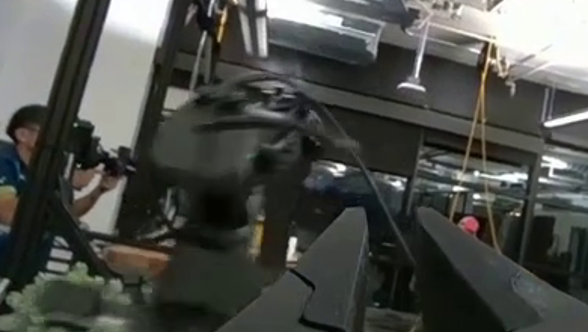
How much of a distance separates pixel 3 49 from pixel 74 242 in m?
3.503

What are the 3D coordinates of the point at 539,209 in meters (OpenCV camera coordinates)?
(2.342, 0.414, 4.456)

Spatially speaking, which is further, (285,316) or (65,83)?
(65,83)

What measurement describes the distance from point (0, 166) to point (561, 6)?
3591 millimetres

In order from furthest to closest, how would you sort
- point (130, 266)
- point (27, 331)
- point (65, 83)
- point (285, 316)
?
point (130, 266) → point (65, 83) → point (27, 331) → point (285, 316)

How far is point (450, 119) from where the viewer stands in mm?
4611

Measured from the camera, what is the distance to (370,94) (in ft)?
15.181

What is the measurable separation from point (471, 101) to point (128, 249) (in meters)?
3.697

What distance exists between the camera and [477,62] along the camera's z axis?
15.054ft

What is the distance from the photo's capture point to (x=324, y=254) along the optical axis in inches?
3.23

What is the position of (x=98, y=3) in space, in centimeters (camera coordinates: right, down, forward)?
(-28.5, -23.9, 75.4)

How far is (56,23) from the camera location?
398.0 centimetres

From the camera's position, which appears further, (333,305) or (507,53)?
(507,53)

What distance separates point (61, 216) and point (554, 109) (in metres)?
4.739

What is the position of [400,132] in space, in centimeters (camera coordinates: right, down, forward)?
(102.1, -32.5, 461.2)

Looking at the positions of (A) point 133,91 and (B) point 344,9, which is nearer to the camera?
(B) point 344,9

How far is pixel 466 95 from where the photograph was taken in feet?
15.146

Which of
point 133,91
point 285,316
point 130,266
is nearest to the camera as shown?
point 285,316

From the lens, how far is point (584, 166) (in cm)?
442.6

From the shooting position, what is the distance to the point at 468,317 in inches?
2.77

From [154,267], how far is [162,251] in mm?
137

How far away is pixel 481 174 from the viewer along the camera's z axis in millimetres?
4547

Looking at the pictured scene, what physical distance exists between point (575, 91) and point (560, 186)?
36.87 inches
